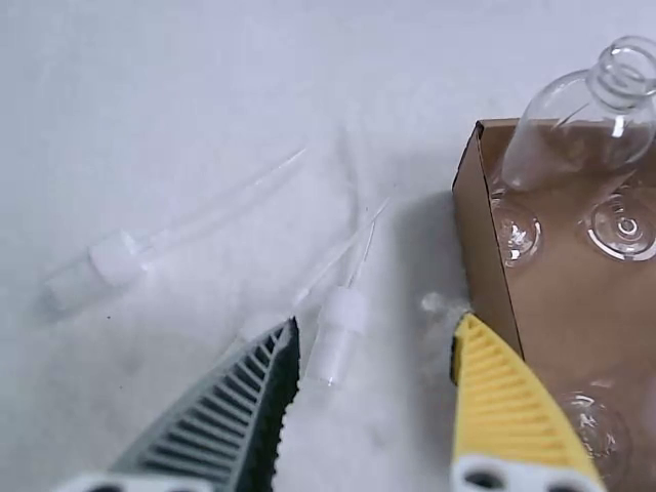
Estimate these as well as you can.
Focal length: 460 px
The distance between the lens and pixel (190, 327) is 208mm.
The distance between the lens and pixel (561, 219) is 228mm.
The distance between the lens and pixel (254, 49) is 286mm.
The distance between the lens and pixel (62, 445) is 186mm.
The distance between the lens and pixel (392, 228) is 230mm.
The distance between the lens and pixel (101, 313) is 211mm.
